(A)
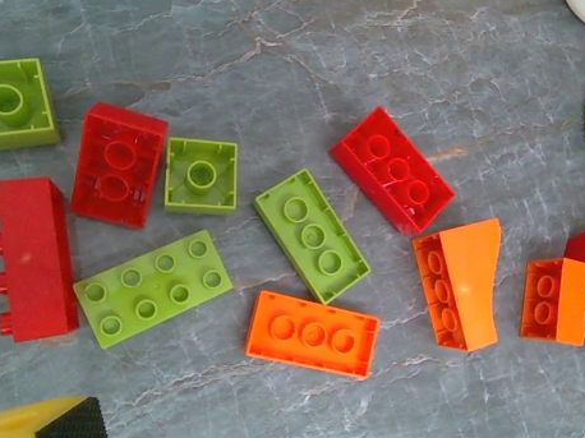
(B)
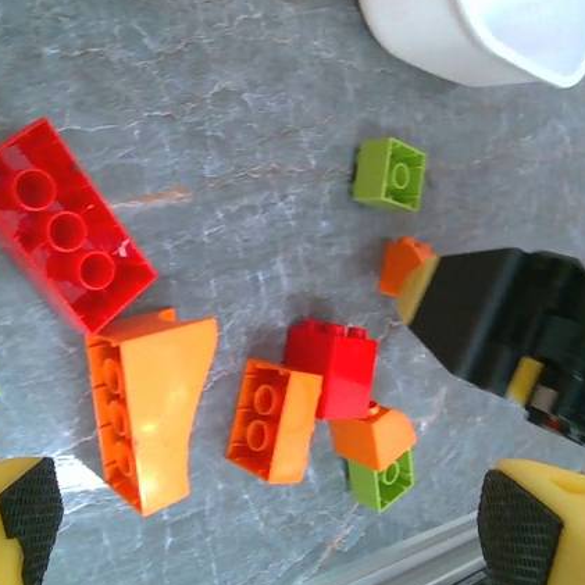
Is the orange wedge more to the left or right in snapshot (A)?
right
